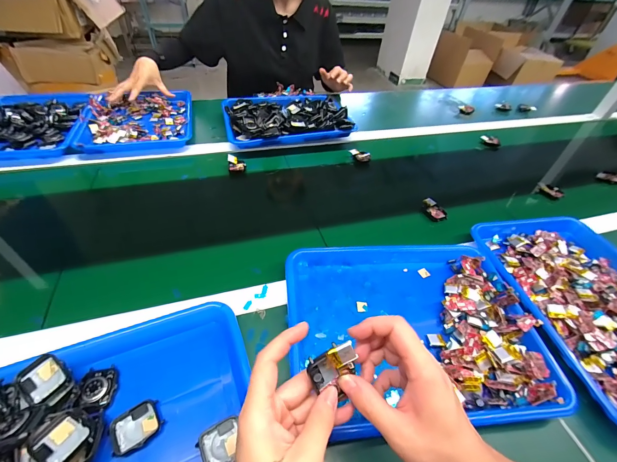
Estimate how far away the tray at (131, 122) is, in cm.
76.0
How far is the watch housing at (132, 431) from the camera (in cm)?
29.6
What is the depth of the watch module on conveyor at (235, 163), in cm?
65.9
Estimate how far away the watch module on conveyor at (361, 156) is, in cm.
72.7
